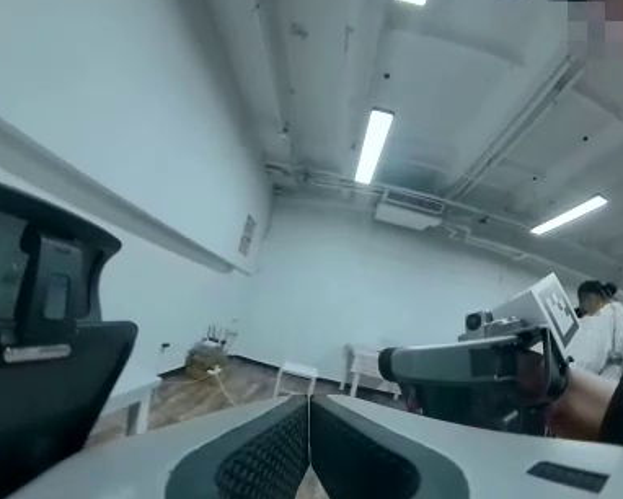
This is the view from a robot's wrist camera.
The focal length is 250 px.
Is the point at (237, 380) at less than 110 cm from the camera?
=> no
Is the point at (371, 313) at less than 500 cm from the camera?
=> yes
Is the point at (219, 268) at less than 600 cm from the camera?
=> yes
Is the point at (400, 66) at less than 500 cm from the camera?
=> yes
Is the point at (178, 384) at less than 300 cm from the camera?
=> yes
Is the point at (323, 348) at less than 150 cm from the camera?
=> no
